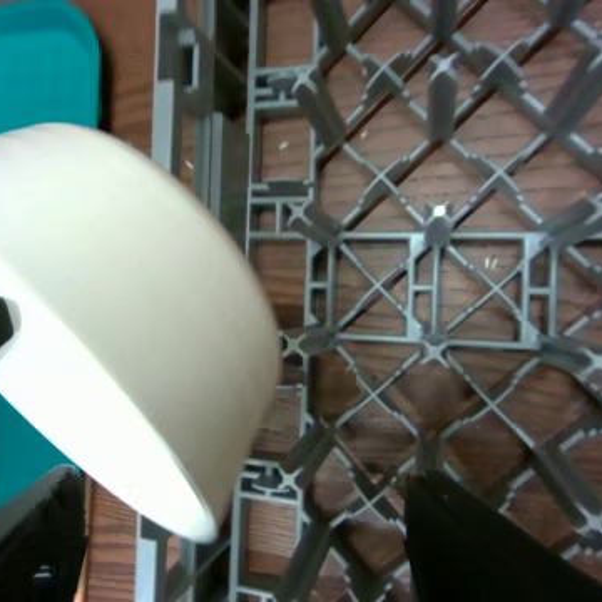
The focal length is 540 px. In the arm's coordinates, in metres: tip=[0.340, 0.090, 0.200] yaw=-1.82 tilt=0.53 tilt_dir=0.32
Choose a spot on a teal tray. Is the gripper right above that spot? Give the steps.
Teal tray: pixel (9, 52)
Going straight down, the gripper lands at: (357, 371)
Gap right in the picture ≈ -0.241 m
Gap up in the picture ≈ 0.208 m
Picture right, in the arm's axes = (cos(yaw), sin(yaw)) = (cos(-1.82), sin(-1.82)) = (-0.247, -0.969)
Picture up, in the arm's axes = (-sin(yaw), cos(yaw)) = (0.969, -0.247)
Move = gap right × picture right + gap up × picture up = -0.241 × (-0.247, -0.969) + 0.208 × (0.969, -0.247) = (0.261, 0.182) m
Target = tip + move = (0.340, 0.090) + (0.261, 0.182) = (0.601, 0.272) m
Length of the move = √(0.261² + 0.182²) = 0.318 m
Lined up (within 0.02 m)? 0.318 ≥ 0.02, so no
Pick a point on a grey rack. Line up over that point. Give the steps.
Grey rack: pixel (221, 92)
Going straight down, the gripper lands at: (357, 371)
Gap right in the picture ≈ -0.067 m
Gap up in the picture ≈ 0.143 m
Picture right, in the arm's axes = (cos(yaw), sin(yaw)) = (cos(-1.82), sin(-1.82)) = (-0.247, -0.969)
Picture up, in the arm's axes = (-sin(yaw), cos(yaw)) = (0.969, -0.247)
Move = gap right × picture right + gap up × picture up = -0.067 × (-0.247, -0.969) + 0.143 × (0.969, -0.247) = (0.155, 0.030) m
Target = tip + move = (0.340, 0.090) + (0.155, 0.030) = (0.495, 0.120) m
Length of the move = √(0.155² + 0.030²) = 0.158 m
Already lined up (within 0.02 m)? 0.158 ≥ 0.02, so no
